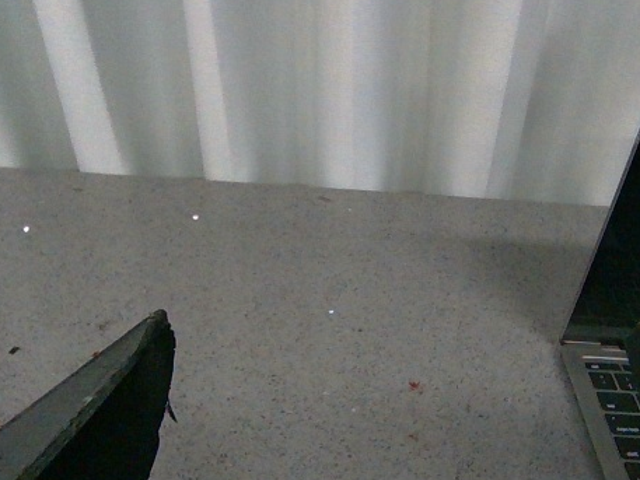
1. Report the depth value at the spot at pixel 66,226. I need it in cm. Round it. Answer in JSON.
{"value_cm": 58}
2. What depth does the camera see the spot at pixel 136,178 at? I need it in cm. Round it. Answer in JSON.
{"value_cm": 67}
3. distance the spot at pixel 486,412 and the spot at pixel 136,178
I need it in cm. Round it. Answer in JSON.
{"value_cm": 48}
